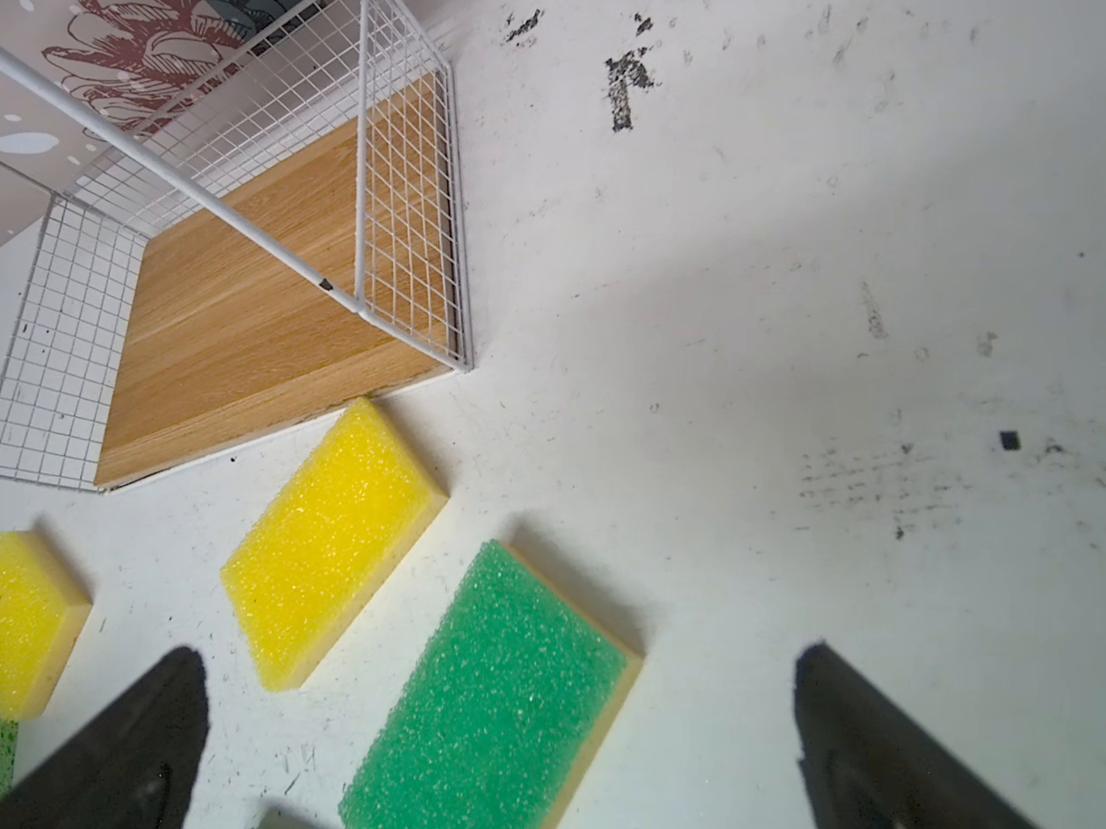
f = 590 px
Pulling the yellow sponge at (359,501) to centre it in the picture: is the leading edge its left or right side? right
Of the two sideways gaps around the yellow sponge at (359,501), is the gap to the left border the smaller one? yes
